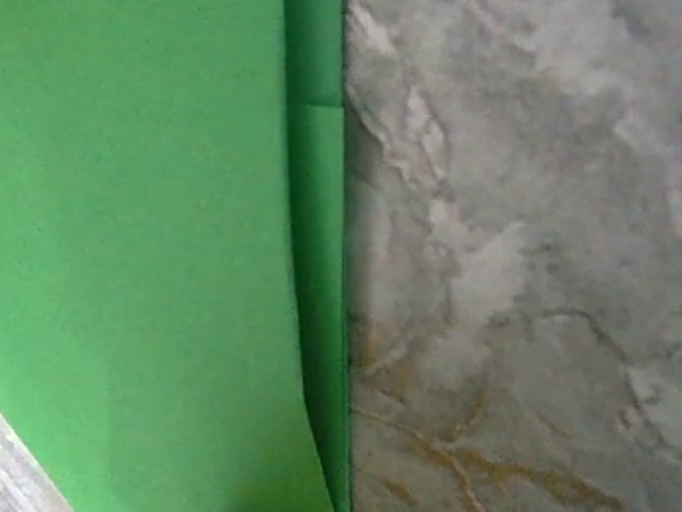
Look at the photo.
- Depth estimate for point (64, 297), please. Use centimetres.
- 9.2 cm
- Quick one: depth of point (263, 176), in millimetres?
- 75 mm
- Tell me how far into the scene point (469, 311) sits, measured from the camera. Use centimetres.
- 7.2 cm
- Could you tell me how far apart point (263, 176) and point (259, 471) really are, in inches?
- 1.3 in
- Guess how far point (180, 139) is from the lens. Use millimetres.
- 78 mm
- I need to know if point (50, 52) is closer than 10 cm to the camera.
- yes
